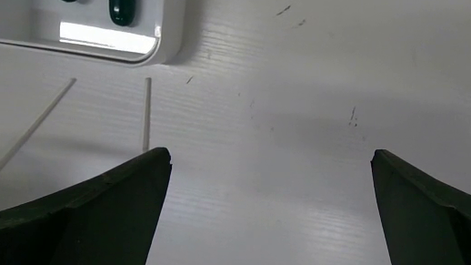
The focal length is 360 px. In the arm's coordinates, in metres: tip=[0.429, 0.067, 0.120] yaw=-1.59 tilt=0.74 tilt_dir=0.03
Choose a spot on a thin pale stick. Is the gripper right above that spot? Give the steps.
Thin pale stick: at (24, 138)
Where the gripper would land: (283, 119)
Error right in the image ~ -0.191 m
Error up in the image ~ -0.016 m
Image right, in the arm's axes = (cos(yaw), sin(yaw)) = (cos(-1.59), sin(-1.59)) = (-0.019, -1.000)
Image up, in the arm's axes = (-sin(yaw), cos(yaw)) = (1.000, -0.019)
Move = error right * image right + error up * image up = -0.191 * (-0.019, -1.000) + (-0.016) * (1.000, -0.019) = (-0.012, 0.191) m
New position = tip + move = (0.429, 0.067) + (-0.012, 0.191) = (0.417, 0.258) m
Length of the move = sqrt((-0.012)**2 + 0.191**2) = 0.191 m
Lined up (within 0.02 m)? 0.191 >= 0.02, so no
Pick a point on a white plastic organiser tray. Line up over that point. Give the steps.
White plastic organiser tray: at (30, 18)
Where the gripper would land: (283, 119)
Error right in the image ~ -0.167 m
Error up in the image ~ 0.069 m
Image right, in the arm's axes = (cos(yaw), sin(yaw)) = (cos(-1.59), sin(-1.59)) = (-0.019, -1.000)
Image up, in the arm's axes = (-sin(yaw), cos(yaw)) = (1.000, -0.019)
Move = error right * image right + error up * image up = -0.167 * (-0.019, -1.000) + 0.069 * (1.000, -0.019) = (0.072, 0.166) m
New position = tip + move = (0.429, 0.067) + (0.072, 0.166) = (0.501, 0.233) m
Length of the move = sqrt(0.072**2 + 0.166**2) = 0.181 m
Lined up before moving (within 0.02 m)? 0.181 >= 0.02, so no
